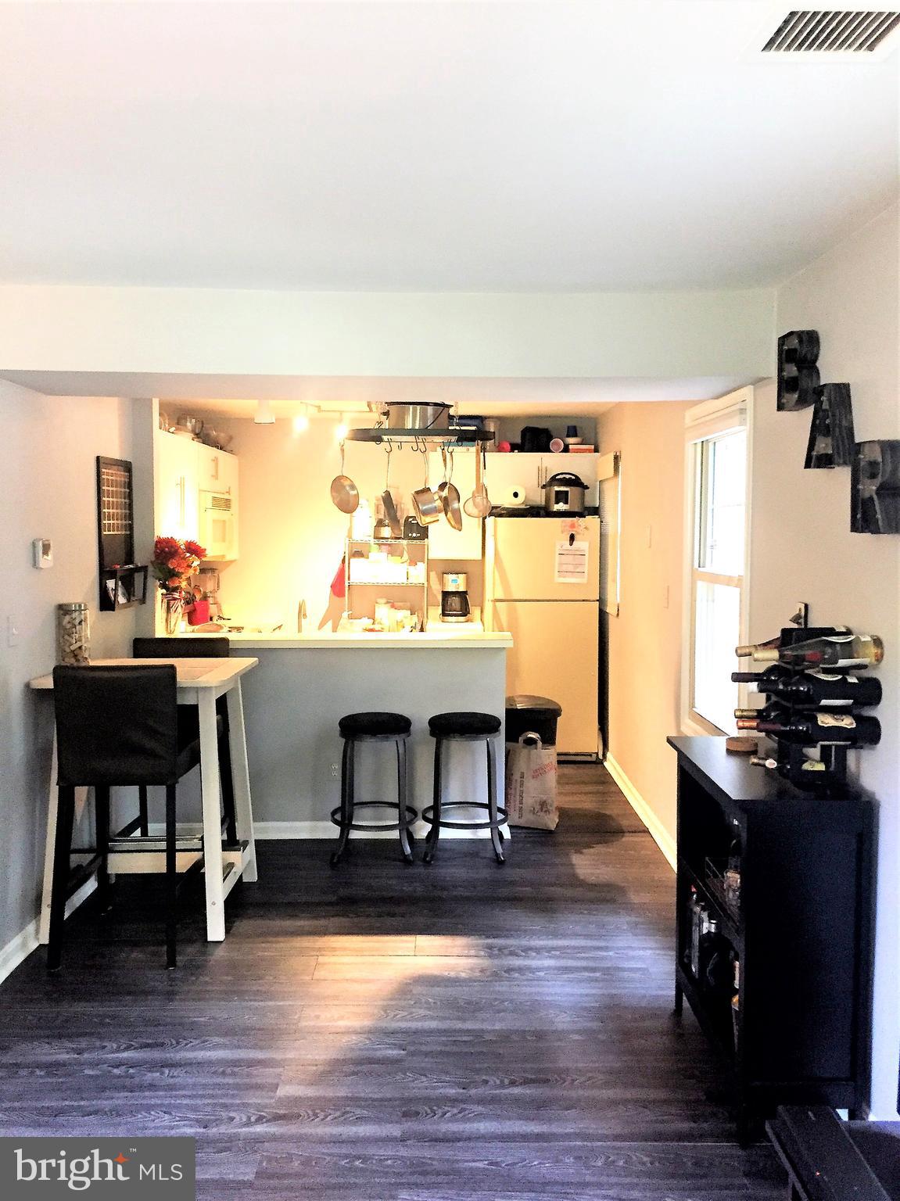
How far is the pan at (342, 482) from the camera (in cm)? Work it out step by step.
Opposite edges: (339, 446), (357, 507)
Actual size: about 35.7 cm
Apparent size = sqrt((357 - 339)^2 + (507 - 446)^2) = 64 px
Focal length: about 1010 px
Distance from the camera = focal length * actual size / apparent size = 1010 * 35.7 / 64 = 563.4 cm
